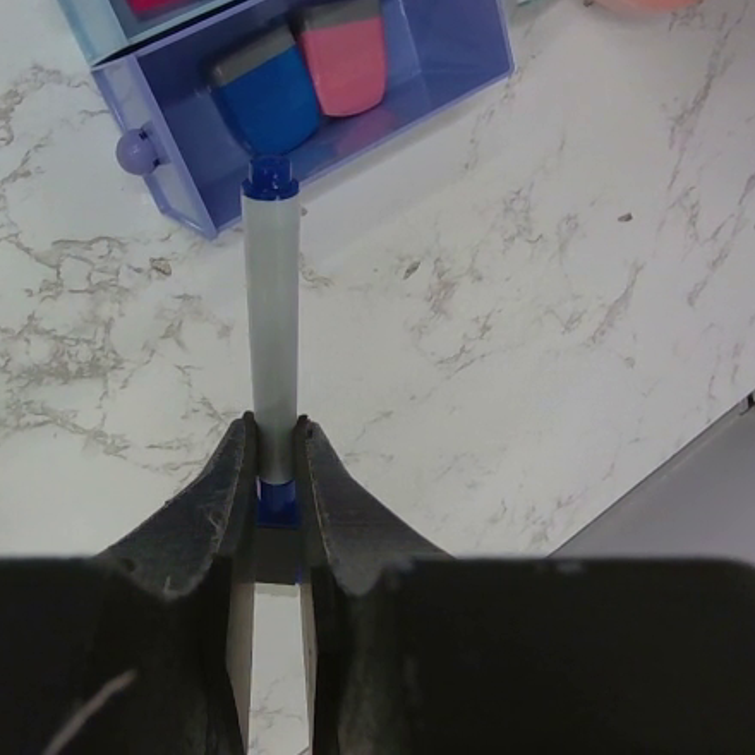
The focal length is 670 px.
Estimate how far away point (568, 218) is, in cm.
44.1
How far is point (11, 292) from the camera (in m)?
0.315
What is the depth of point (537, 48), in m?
0.395
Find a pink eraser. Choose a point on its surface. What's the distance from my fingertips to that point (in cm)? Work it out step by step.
Where the fingertips would meet: pixel (276, 438), depth ≈ 14.9 cm
Pink eraser: pixel (340, 38), depth ≈ 31.8 cm
Forward = object depth - fingertip depth = 31.8 - 14.9 = 16.9 cm
Right of the fingertips ≈ 2.8 cm
Down from the fingertips ≈ -16.6 cm
Distance = √(forward² + right² + down²) = √(16.9² + 2.8² + (-16.6)²) = 23.9 cm
